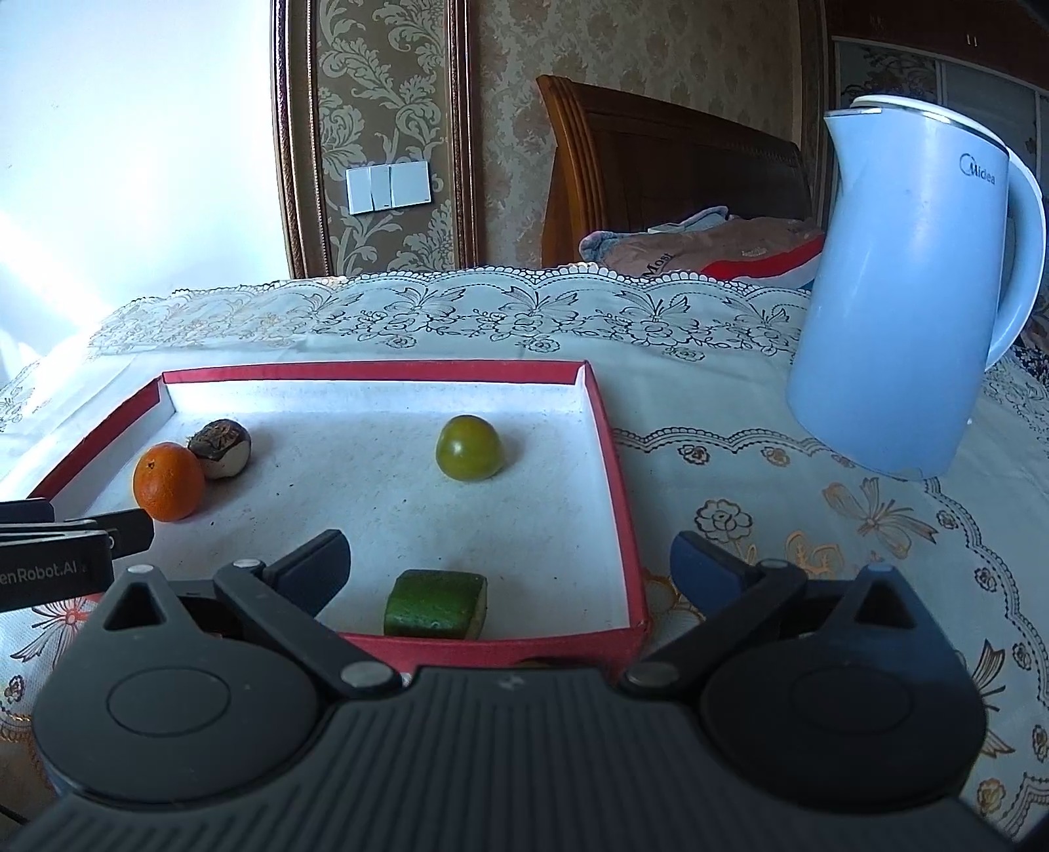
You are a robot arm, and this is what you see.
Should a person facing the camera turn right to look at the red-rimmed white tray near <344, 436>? yes
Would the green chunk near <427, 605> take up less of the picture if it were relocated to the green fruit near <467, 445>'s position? yes
